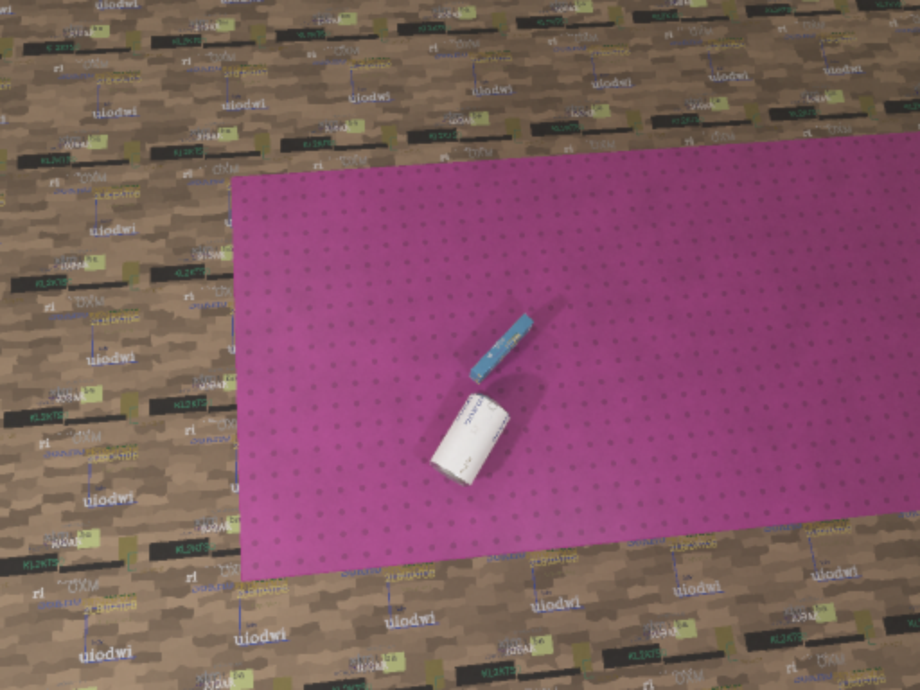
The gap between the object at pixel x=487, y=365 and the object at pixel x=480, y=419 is 21mm.
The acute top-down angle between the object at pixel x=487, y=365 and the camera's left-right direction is 47°.
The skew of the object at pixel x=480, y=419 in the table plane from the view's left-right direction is 59°.
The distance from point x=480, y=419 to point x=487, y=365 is 83mm.
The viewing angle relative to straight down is 15°.
